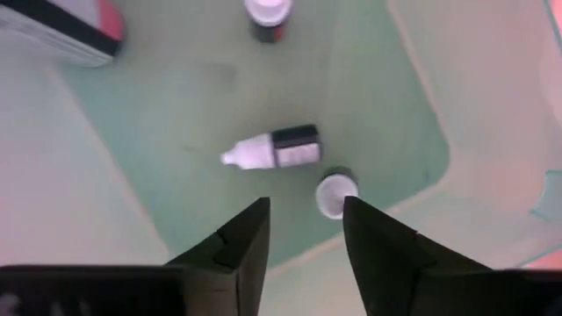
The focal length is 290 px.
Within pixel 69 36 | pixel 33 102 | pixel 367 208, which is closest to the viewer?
pixel 367 208

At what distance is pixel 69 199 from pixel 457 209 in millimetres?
215

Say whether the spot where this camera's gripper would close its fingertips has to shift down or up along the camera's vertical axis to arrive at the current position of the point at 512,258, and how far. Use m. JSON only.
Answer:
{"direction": "down", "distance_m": 0.039}

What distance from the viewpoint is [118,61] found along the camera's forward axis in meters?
0.143

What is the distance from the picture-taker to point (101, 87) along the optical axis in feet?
0.472

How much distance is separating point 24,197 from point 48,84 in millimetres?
62

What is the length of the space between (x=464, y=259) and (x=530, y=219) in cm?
14.9

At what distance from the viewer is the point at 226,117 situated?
0.149 metres

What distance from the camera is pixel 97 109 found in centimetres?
14.5

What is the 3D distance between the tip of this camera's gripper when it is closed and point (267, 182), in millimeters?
49

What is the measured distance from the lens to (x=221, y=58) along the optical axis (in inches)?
5.70

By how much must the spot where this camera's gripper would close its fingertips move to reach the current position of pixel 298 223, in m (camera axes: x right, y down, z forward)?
(-0.002, 0.015, 0.048)

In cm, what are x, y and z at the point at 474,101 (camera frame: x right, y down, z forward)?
(10.4, -3.3, 15.4)

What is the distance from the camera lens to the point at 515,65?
15.2cm

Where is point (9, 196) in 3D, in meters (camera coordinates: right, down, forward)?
(-0.146, 0.019, 0.150)

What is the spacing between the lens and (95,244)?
0.155m

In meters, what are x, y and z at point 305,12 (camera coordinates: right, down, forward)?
(0.011, -0.075, 0.144)

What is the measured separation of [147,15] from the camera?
141 mm

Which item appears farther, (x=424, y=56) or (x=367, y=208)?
(x=424, y=56)

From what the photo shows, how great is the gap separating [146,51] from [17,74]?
66 mm

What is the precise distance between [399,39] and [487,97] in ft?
0.193

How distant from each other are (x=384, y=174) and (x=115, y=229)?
0.150m

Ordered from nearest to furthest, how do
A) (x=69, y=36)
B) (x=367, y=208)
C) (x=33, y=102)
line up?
1. (x=367, y=208)
2. (x=69, y=36)
3. (x=33, y=102)

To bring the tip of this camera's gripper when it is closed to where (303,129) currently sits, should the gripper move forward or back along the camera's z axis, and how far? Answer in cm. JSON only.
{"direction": "forward", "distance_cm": 3.3}

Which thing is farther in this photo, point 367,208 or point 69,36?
point 69,36

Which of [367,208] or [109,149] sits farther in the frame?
[109,149]

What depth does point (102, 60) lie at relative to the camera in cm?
13.9
